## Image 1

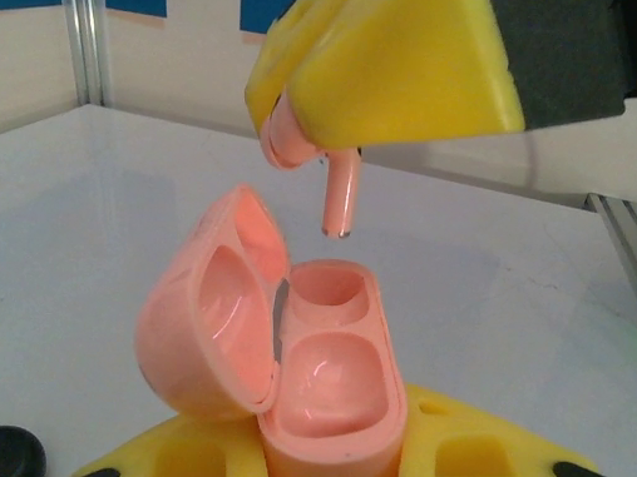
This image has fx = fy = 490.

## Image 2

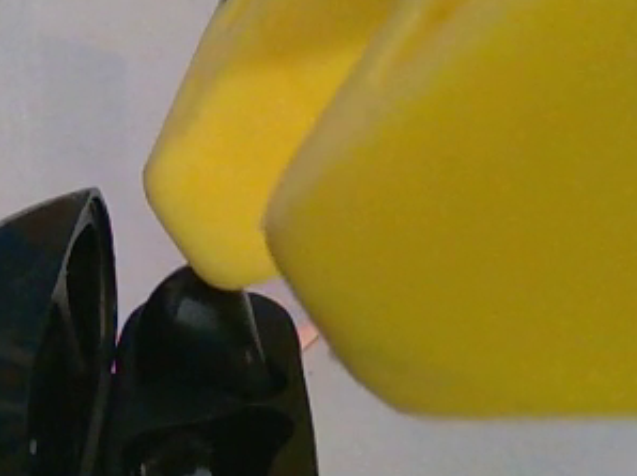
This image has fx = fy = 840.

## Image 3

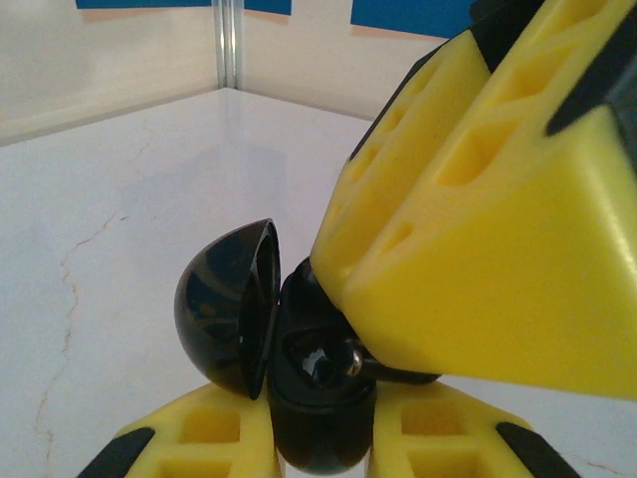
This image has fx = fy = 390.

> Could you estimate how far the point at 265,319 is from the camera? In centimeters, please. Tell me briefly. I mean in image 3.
Approximately 8 cm.
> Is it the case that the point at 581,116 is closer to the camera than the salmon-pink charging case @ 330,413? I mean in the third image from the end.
No
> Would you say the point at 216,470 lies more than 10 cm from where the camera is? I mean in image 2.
No
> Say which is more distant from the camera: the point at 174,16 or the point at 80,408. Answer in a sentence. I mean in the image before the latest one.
That's the point at 174,16.
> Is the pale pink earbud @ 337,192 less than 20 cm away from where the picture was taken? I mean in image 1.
Yes
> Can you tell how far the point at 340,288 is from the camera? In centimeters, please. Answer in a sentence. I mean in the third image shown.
It's about 8 cm away.
